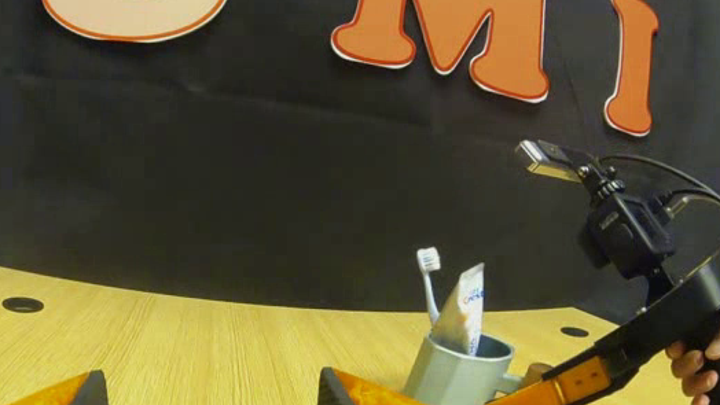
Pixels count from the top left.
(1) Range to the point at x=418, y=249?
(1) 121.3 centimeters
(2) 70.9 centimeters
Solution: (2)
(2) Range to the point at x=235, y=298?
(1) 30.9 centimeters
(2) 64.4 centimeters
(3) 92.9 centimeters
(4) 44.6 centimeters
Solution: (2)
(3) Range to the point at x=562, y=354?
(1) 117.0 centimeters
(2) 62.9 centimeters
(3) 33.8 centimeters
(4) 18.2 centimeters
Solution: (2)
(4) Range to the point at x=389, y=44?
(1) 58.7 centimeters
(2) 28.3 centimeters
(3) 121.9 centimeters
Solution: (1)
